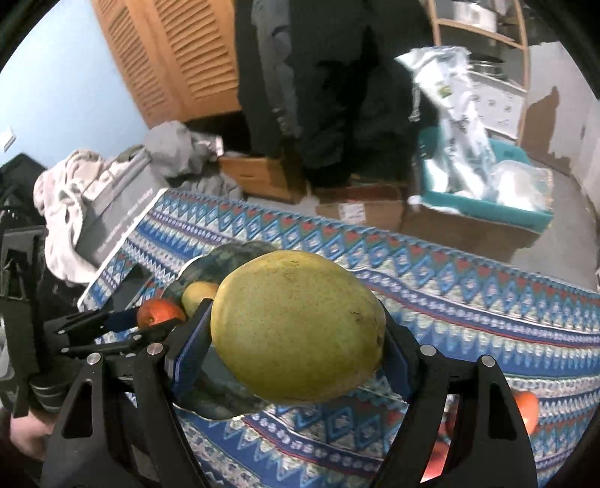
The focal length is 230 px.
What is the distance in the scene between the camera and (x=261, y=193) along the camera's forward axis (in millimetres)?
963

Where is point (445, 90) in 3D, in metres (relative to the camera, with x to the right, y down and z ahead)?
(0.296, -0.290, 0.293)

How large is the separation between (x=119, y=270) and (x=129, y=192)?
0.214 meters

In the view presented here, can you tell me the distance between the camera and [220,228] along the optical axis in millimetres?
421

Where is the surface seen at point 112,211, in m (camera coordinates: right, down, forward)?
(-0.460, -0.082, 0.465)

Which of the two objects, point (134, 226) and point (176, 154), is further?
point (176, 154)

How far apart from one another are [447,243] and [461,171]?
0.169 metres

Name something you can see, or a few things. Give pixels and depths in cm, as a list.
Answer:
- grey box (112, 210): 46.5 cm
- patterned tablecloth (468, 311): 22.0 cm
- plate (221, 255): 33.3 cm
- large yellow-green mango (296, 326): 8.1 cm

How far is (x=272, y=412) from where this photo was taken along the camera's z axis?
20.9cm

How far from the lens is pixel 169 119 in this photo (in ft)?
2.713

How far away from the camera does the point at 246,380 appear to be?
0.277 ft

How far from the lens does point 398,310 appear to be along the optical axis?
242 millimetres

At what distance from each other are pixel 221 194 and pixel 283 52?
0.641m

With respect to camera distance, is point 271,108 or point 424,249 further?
point 271,108

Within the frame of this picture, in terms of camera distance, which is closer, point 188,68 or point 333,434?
point 333,434

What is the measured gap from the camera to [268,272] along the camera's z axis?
0.094m

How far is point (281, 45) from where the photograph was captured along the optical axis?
37.0cm

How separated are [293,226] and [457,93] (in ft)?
1.578
